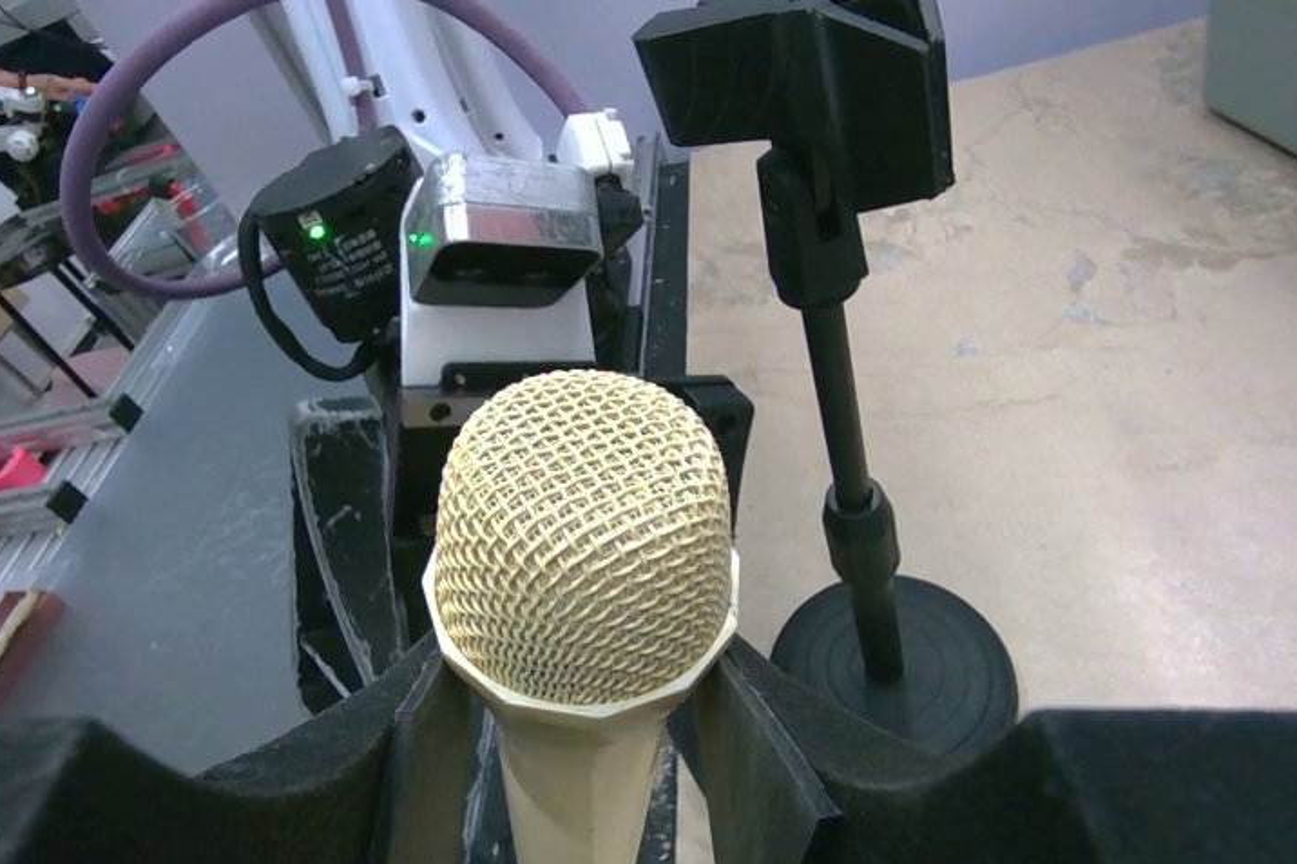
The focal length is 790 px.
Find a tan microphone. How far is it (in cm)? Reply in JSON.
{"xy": [580, 578], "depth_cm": 9.8}
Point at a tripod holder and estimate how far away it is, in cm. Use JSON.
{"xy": [756, 67], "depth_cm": 15.3}
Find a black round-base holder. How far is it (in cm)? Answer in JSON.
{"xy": [948, 707], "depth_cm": 34.0}
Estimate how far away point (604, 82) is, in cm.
74.0
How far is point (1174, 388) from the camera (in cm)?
42.1
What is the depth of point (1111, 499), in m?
0.394
